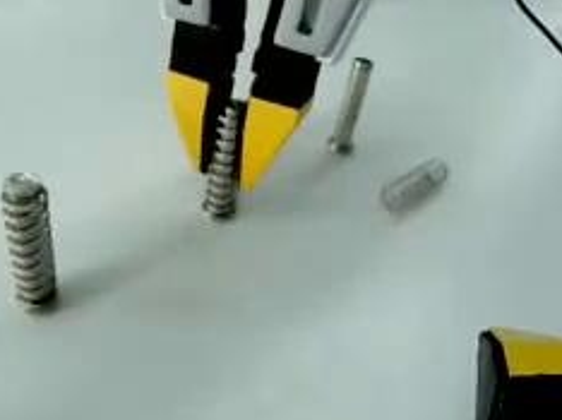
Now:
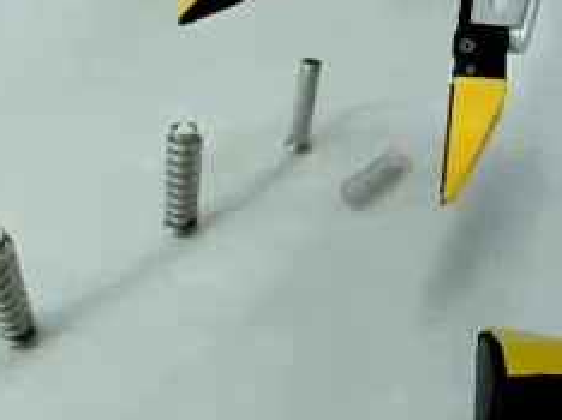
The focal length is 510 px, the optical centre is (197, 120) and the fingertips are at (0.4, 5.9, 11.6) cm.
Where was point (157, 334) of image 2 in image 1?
[183, 314]
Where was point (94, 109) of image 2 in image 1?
[137, 89]
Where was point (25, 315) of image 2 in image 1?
[47, 277]
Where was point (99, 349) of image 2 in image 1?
[121, 322]
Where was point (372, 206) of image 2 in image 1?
[408, 213]
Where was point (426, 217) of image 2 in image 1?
[459, 229]
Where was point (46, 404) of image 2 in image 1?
[60, 372]
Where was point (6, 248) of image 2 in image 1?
[39, 199]
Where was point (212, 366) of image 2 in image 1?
[237, 352]
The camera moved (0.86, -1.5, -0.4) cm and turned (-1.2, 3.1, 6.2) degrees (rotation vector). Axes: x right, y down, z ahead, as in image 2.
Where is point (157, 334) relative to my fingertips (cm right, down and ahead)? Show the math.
In image 1: (183, 314)
Lens distortion: too large to triangulate
Depth by eye ≈ 19.4 cm
Right of the camera ≈ -1.6 cm
Down from the camera ≈ 8.8 cm
Offset = (right, down, depth) - fingertips = (-1.6, 8.8, 19.4) - (0.4, 5.9, 11.6) = (-2.0, 2.9, 7.8) cm
Would closing now pinch that exact spot? no
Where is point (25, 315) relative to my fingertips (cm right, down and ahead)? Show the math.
In image 1: (47, 277)
Lens distortion: too large to triangulate
Depth by eye ≈ 17.9 cm
Right of the camera ≈ -6.7 cm
Down from the camera ≈ 7.6 cm
Offset = (right, down, depth) - fingertips = (-6.7, 7.6, 17.9) - (0.4, 5.9, 11.6) = (-7.1, 1.7, 6.3) cm
Would closing now pinch that exact spot? no
